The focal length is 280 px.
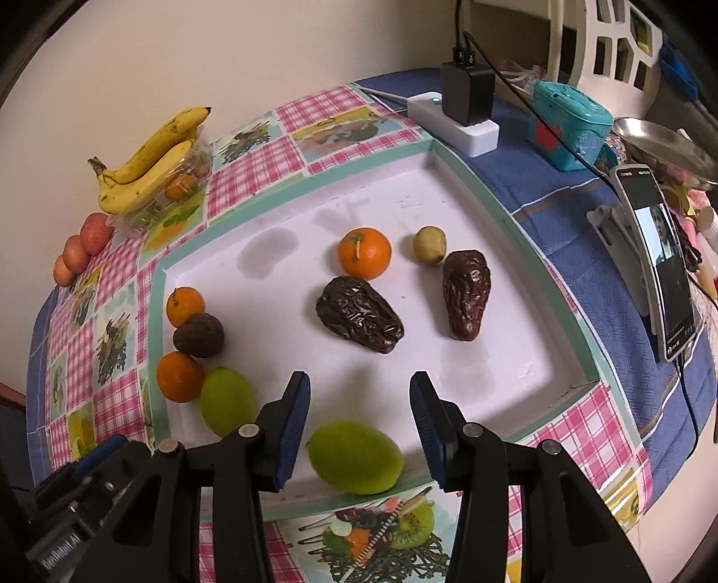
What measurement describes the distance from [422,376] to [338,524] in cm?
12.0

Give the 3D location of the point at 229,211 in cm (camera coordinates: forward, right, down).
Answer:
(25.5, -13.5, -10.2)

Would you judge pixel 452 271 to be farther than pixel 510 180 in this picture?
No

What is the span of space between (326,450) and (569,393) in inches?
5.92

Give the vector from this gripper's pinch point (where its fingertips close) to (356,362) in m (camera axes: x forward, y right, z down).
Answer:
(0.043, -0.002, -0.002)

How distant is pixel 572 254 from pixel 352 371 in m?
0.198

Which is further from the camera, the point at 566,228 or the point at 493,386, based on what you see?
the point at 566,228

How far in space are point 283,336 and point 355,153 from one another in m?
0.195

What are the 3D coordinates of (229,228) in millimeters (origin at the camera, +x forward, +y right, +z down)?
(223, -116, -73)

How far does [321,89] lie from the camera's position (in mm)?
368

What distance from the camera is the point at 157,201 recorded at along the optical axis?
28.5cm

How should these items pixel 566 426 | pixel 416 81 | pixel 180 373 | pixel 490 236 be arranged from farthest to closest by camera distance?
pixel 416 81
pixel 490 236
pixel 180 373
pixel 566 426

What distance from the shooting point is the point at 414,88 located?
0.326 meters

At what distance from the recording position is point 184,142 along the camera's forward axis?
271 mm

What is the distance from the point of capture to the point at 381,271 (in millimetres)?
178

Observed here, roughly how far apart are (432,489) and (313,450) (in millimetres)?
77

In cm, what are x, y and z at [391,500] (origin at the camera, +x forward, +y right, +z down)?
(13.6, 2.0, 11.6)

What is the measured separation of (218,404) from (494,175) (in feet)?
0.960

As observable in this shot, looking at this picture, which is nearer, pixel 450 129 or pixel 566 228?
pixel 566 228

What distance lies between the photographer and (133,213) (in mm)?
271

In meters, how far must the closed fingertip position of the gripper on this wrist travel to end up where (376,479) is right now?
0.049

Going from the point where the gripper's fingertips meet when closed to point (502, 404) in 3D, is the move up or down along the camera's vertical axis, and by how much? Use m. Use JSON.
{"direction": "down", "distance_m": 0.022}

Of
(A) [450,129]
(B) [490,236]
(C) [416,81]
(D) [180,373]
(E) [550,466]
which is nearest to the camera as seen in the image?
(E) [550,466]

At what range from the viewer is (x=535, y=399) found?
0.458 ft

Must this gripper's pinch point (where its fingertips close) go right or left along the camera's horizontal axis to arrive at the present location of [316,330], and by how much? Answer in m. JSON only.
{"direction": "left", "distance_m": 0.029}

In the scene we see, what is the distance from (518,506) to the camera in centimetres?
11.5

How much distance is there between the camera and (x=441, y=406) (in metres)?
0.086
